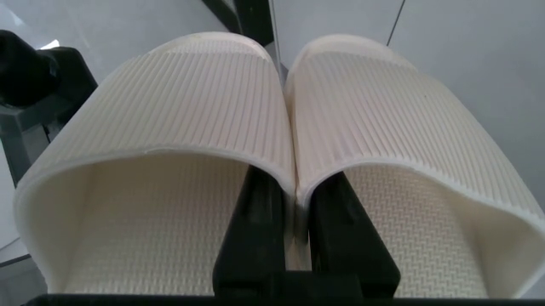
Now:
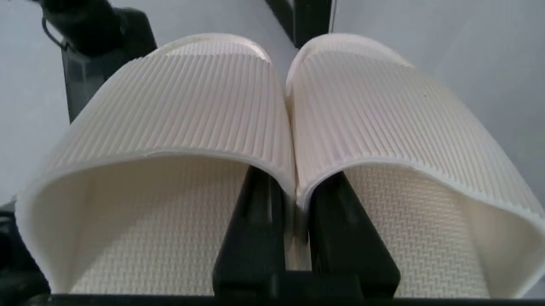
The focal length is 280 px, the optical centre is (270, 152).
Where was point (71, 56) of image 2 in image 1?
[2, 110]
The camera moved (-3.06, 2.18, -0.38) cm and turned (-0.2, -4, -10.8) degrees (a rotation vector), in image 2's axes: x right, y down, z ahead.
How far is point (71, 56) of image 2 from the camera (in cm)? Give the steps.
Same point in image 1: (2, 110)
Lens distortion: small
With the camera's turn undone = (2, 110) rotated by (0.2, 4, 10.8) degrees = (49, 67)
Parallax in x = 49 - 71 = -22 px
Pixels from centre = 49 - 270 = -221 px
Depth = (focal length * move right - pixels from centre * move ahead) / parallax = (280 * (-3.06) - (-221) * (-0.38)) / (-22) = (-856.8 - 83.98) / (-22) = -940.78 / (-22) = 42.8 cm
